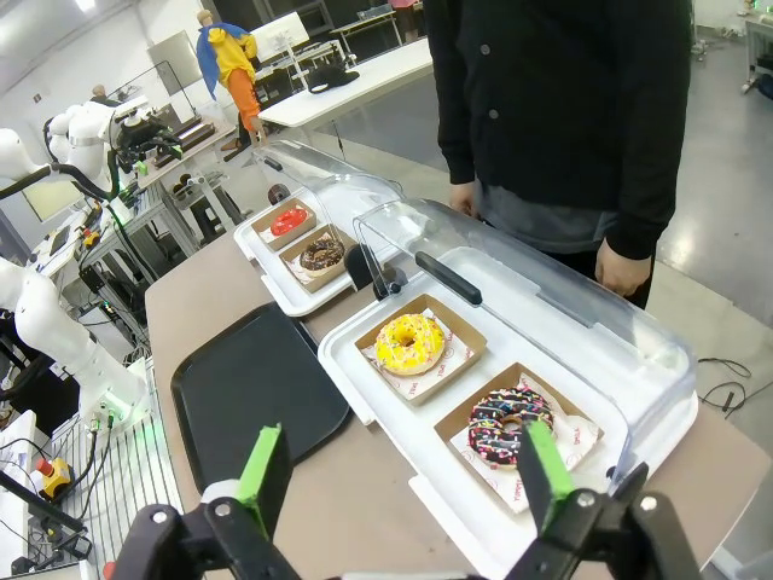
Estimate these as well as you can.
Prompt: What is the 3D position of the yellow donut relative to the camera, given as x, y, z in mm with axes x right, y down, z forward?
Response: (34, 60, 580)

